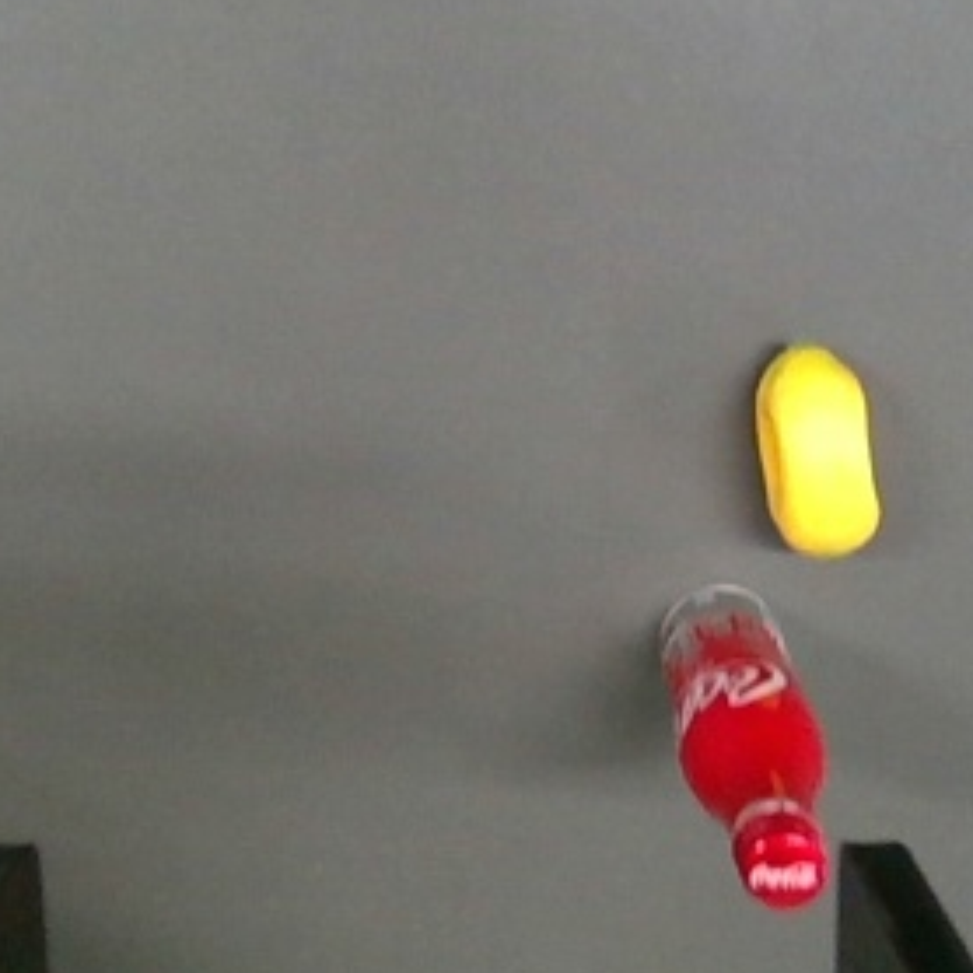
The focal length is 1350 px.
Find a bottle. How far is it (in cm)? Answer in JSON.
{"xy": [754, 757], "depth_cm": 45.7}
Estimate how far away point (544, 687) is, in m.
0.60
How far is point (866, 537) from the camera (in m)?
0.55
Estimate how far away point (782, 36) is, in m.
0.54
